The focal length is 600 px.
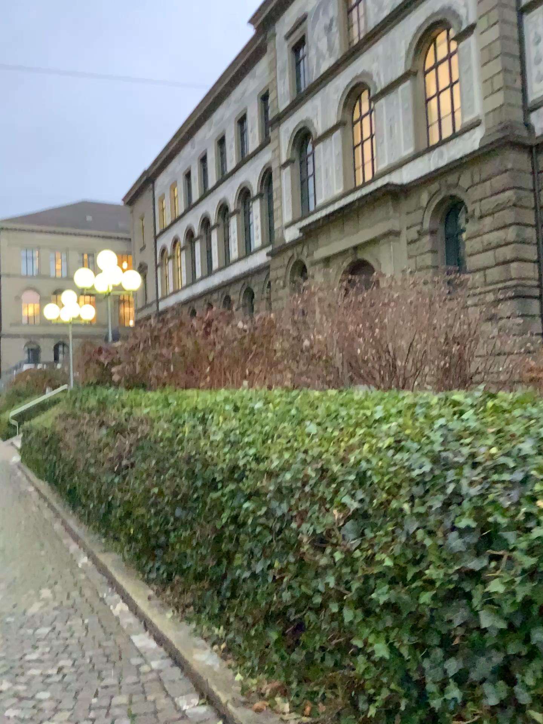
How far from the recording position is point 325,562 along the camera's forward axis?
7.97ft

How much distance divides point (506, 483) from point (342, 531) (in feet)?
2.53

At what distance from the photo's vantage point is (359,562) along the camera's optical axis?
2.27 metres

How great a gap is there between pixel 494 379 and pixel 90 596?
3.41 metres

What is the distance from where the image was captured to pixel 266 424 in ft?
11.3

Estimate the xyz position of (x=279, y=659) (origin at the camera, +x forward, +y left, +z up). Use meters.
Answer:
(2.74, -0.04, -1.40)

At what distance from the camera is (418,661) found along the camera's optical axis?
2.00 metres

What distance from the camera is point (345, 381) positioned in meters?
3.45

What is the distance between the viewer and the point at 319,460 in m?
2.76

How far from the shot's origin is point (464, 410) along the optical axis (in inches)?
96.5

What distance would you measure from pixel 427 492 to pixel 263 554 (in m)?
1.17

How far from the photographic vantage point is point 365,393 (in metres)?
3.22

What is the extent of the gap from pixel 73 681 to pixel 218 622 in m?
0.79

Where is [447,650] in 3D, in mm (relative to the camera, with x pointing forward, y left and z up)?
(1903, -561, -942)

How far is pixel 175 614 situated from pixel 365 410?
6.49 ft

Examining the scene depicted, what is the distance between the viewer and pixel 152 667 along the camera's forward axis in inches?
126

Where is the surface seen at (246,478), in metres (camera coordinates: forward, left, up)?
(3.27, 0.13, -0.68)

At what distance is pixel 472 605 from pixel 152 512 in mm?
3132
